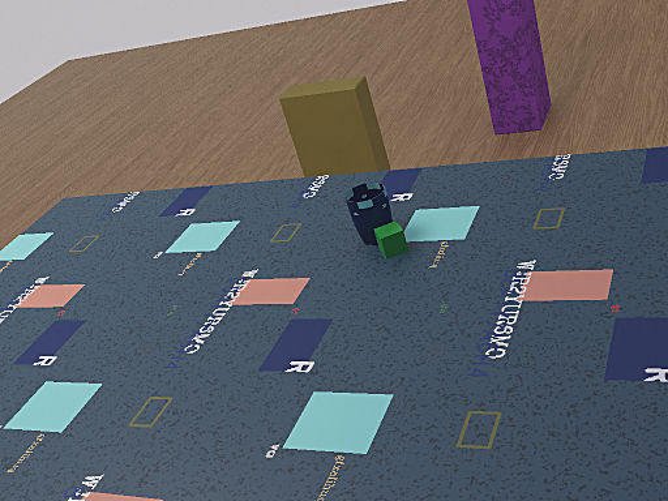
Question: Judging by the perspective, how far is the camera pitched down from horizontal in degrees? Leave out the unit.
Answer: 28

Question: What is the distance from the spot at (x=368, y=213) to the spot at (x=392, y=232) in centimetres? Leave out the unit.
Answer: 4

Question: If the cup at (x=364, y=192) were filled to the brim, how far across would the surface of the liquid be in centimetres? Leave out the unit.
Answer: 5

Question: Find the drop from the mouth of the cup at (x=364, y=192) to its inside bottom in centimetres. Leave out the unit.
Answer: 6

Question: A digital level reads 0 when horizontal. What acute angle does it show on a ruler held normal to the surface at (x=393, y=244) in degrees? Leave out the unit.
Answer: 0

